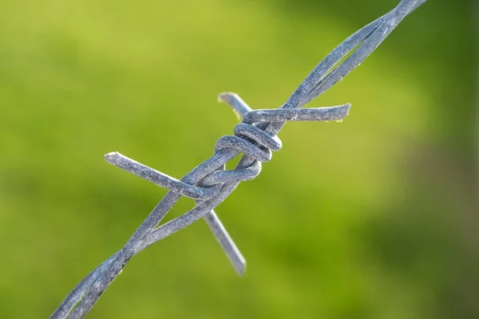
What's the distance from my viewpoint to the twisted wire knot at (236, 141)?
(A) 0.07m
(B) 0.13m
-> (B) 0.13m
